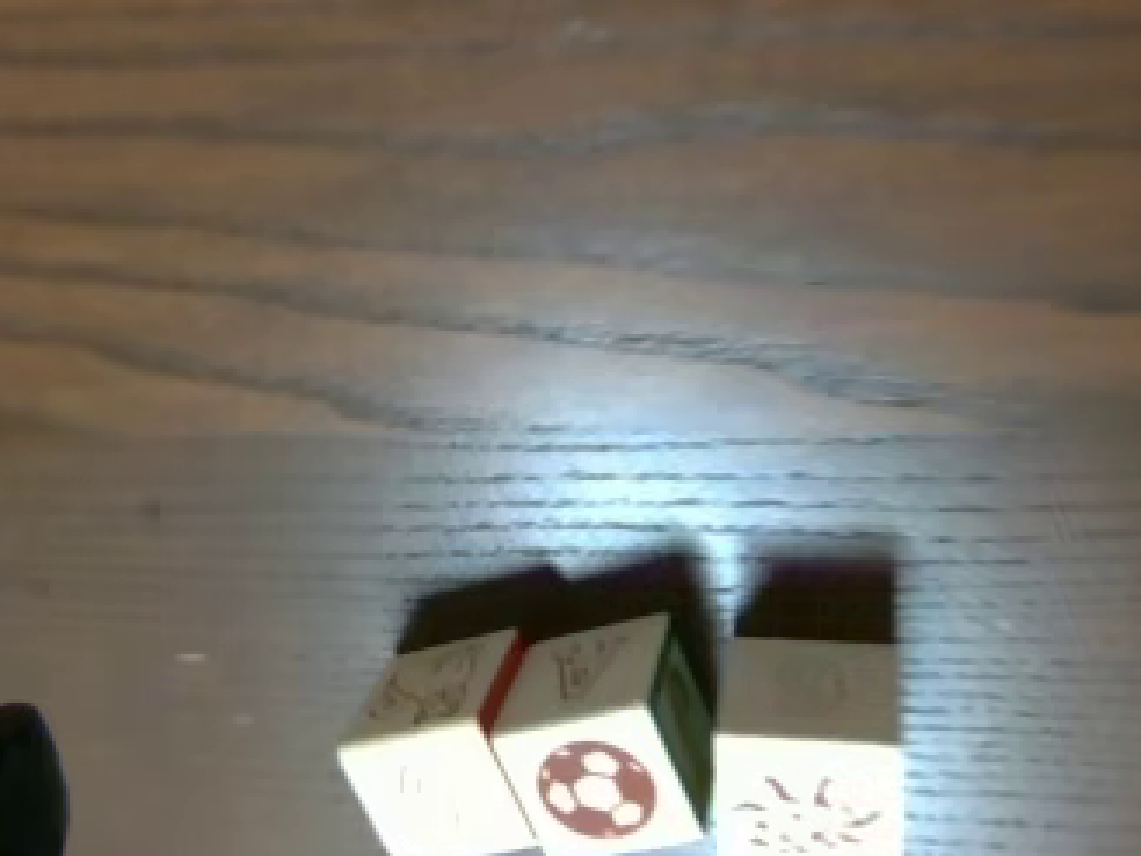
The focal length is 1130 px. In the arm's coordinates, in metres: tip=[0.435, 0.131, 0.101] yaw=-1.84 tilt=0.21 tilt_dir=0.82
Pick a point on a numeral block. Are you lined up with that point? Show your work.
Numeral block: pixel (808, 767)
Going straight down, the gripper lands at: (718, 385)
Error right in the picture ≈ 0.020 m
Error up in the picture ≈ -0.056 m
Picture right, in the arm's axes = (cos(yaw), sin(yaw)) = (cos(-1.84), sin(-1.84)) = (-0.266, -0.964)
Picture up, in the arm's axes = (-sin(yaw), cos(yaw)) = (0.964, -0.266)
Move = error right * picture right + error up * picture up = 0.020 * (-0.266, -0.964) + (-0.056) * (0.964, -0.266) = (-0.059, -0.004) m
Target = tip + move = (0.435, 0.131) + (-0.059, -0.004) = (0.376, 0.127) m
Distance to move = sqrt((-0.059)^2 + (-0.004)^2) = 0.059 m
Lined up (within 0.02 m)? 0.059 >= 0.02, so no
